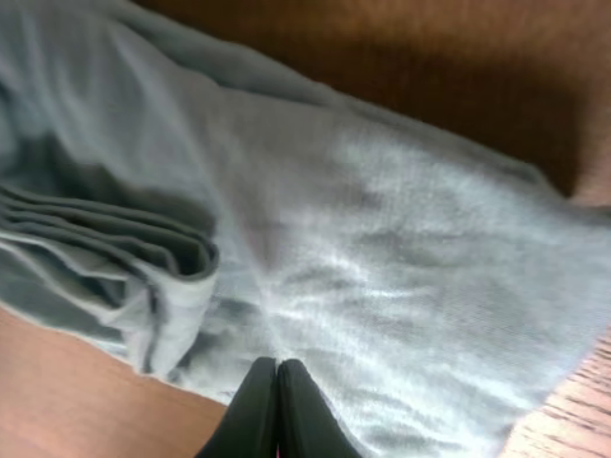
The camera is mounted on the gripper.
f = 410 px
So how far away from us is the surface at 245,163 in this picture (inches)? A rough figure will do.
approx. 5 inches

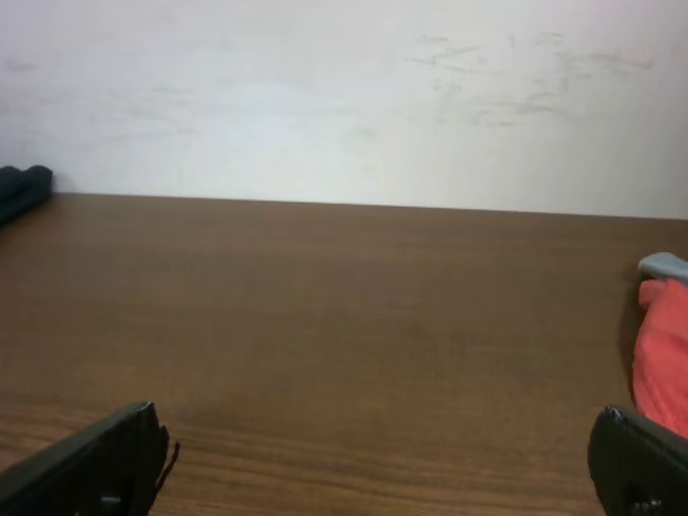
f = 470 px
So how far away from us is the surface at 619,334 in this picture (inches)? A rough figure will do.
approx. 15 inches

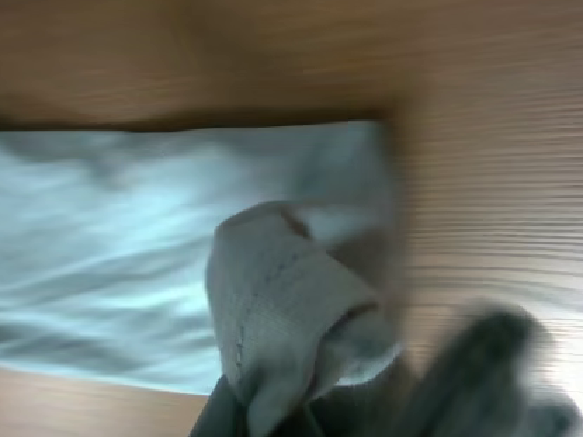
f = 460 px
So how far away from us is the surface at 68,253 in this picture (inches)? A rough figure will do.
approx. 9 inches

